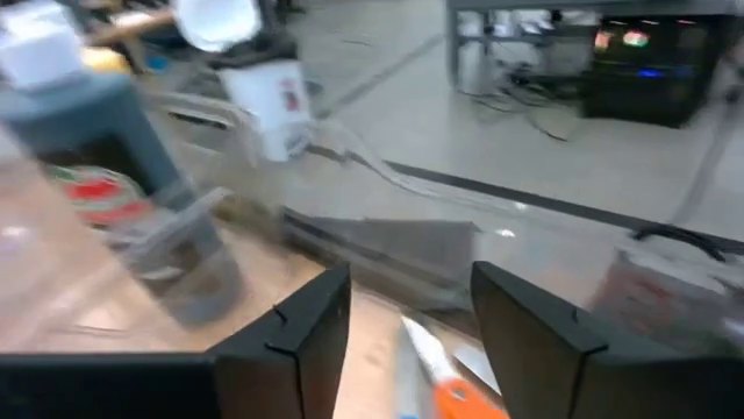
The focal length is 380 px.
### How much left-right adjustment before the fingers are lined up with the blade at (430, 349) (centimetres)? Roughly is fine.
Right by 2 centimetres.

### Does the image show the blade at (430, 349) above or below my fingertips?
Below.

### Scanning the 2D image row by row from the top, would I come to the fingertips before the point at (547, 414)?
Yep.

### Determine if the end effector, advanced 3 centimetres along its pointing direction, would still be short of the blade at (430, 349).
Yep.

